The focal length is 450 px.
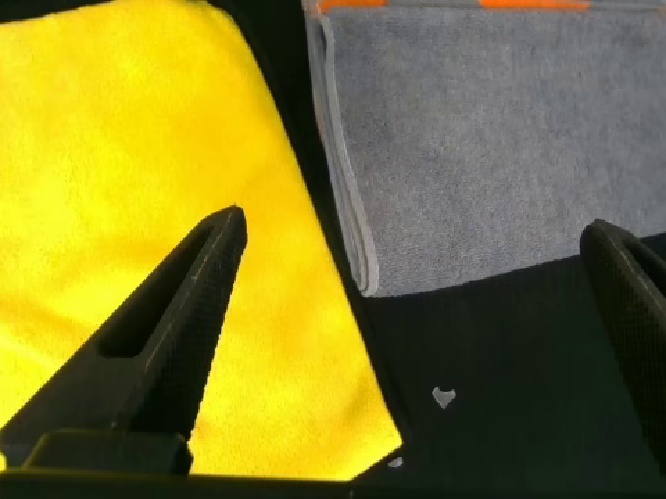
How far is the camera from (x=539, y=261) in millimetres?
279

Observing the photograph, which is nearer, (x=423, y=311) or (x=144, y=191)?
(x=144, y=191)

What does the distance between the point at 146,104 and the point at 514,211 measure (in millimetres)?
216

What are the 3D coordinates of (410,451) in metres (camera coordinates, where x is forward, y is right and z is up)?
(0.258, 0.045, -0.118)

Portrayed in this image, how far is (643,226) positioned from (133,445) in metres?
0.352

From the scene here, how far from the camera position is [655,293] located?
0.286 feet

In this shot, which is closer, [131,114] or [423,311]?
[131,114]

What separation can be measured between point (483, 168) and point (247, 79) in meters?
0.147

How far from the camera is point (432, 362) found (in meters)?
0.266

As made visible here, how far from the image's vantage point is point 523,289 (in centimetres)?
28.7

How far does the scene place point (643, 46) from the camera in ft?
1.014

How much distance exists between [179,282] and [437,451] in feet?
0.727

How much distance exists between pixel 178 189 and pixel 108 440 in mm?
181

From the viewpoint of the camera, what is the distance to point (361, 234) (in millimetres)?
238

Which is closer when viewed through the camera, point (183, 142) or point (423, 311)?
point (183, 142)

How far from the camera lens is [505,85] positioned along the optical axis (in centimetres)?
27.7

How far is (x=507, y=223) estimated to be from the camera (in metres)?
0.271

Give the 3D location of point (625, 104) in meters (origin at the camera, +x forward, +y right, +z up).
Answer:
(0.305, 0.210, 0.104)

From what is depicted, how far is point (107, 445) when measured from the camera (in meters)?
0.063

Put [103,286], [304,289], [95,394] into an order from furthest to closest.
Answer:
1. [304,289]
2. [103,286]
3. [95,394]

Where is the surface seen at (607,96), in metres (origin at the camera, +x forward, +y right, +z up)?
(0.300, 0.194, 0.108)

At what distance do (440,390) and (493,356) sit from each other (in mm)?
41

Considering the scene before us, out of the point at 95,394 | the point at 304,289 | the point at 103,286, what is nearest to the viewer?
the point at 95,394
